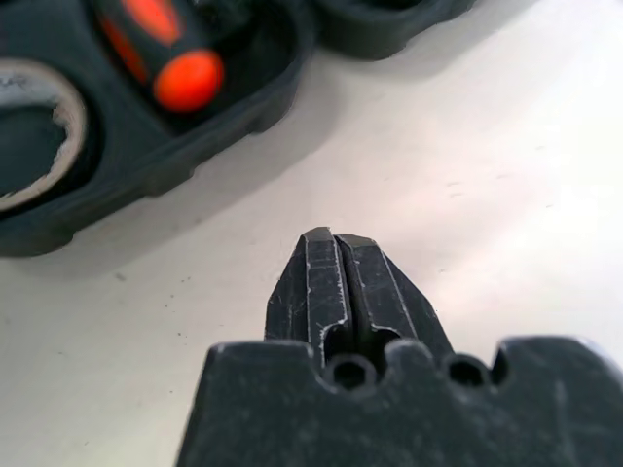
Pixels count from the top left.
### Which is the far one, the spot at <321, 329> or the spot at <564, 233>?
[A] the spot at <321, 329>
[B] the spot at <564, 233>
[B]

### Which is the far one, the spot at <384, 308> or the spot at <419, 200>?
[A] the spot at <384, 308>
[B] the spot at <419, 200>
[B]

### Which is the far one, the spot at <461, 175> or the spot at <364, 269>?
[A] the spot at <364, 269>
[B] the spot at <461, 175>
[B]

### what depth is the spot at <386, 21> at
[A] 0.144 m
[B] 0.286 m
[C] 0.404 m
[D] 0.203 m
[A]

